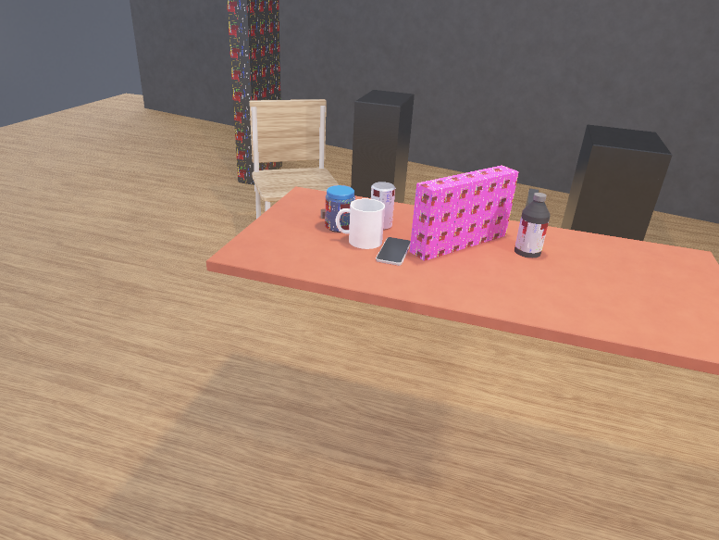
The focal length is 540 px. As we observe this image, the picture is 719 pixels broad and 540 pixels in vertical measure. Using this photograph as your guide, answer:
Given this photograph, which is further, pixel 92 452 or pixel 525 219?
pixel 92 452

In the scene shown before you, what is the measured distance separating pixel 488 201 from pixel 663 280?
1.558ft

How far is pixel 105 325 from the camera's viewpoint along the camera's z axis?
8.197ft

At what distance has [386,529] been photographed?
1658mm

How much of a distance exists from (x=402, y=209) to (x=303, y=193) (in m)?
0.330

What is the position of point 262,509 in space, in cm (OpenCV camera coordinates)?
(-30.5, 75.1, 169.5)

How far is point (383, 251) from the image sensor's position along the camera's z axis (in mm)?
1399

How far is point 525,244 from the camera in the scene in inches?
55.68

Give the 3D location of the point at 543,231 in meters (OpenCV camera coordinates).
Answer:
(0.473, -0.100, 1.394)

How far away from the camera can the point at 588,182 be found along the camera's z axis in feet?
8.861

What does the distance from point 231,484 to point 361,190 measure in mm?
1544

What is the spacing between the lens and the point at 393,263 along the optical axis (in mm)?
1352

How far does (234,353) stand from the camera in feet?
7.770

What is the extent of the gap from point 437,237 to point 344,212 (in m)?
0.268

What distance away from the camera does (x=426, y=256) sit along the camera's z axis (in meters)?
1.377

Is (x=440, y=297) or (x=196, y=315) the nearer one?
(x=440, y=297)

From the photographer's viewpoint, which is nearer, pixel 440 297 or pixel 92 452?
pixel 440 297
